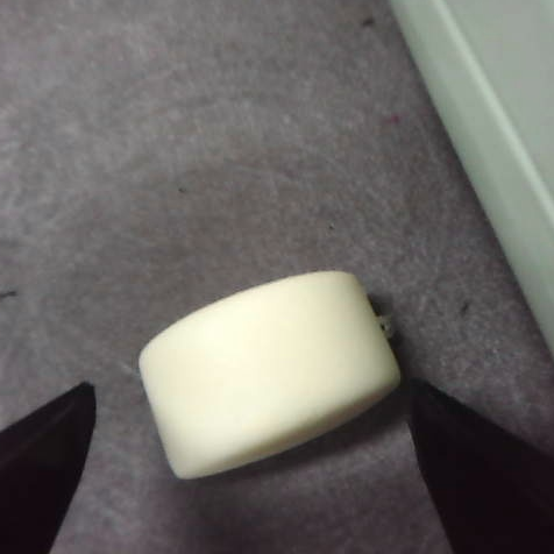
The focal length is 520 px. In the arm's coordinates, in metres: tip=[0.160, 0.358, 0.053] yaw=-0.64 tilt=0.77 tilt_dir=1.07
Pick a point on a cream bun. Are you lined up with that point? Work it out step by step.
Cream bun: at (272, 374)
Going straight down, the gripper lands at: (255, 399)
Gap right in the picture ≈ 0.004 m
Gap up in the picture ≈ 0.004 m
Picture right, in the arm's axes = (cos(yaw), sin(yaw)) = (cos(-0.64), sin(-0.64)) = (0.802, -0.597)
Picture up, in the arm's axes = (-sin(yaw), cos(yaw)) = (0.597, 0.802)
Move = gap right × picture right + gap up × picture up = 0.004 × (0.802, -0.597) + 0.004 × (0.597, 0.802) = (0.006, 0.001) m
Goal = tip + move = (0.160, 0.358) + (0.006, 0.001) = (0.166, 0.359) m
Distance to move = √(0.006² + 0.001²) = 0.006 m
Lined up (within 0.02 m)? 0.006 < 0.02, so yes
